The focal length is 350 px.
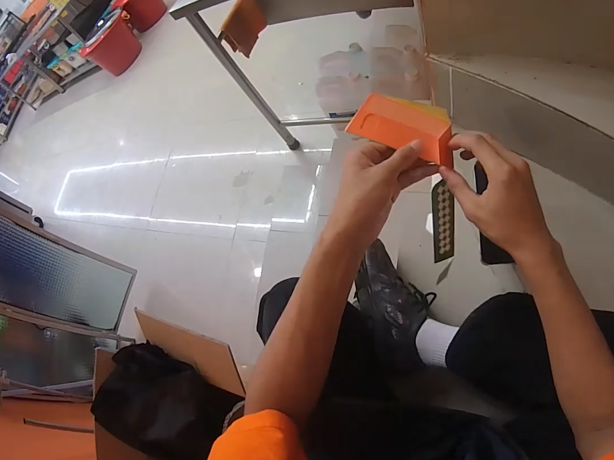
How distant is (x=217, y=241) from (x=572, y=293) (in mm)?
1393

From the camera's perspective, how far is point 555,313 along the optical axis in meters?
0.248

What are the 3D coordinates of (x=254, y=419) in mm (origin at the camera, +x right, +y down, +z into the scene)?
(-63, 190, 317)

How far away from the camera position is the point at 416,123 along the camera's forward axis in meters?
0.323

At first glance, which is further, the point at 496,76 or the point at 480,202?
the point at 496,76

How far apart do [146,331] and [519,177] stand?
76.3 centimetres

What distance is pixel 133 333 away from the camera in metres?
1.495

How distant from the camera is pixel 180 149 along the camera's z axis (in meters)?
1.805

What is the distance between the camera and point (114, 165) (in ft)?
6.647

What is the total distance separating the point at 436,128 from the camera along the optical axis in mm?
320

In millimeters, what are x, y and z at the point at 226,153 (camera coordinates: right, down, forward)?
(-394, -354, 1617)

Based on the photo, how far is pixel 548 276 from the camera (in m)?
0.248

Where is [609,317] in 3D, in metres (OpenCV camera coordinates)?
(0.426, 0.137, 0.352)

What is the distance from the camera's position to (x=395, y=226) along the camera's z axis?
670mm

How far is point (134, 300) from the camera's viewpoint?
1.482m

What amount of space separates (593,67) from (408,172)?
0.336 m

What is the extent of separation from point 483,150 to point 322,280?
0.188m

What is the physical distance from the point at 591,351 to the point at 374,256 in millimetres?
403

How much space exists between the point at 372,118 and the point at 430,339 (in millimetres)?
349
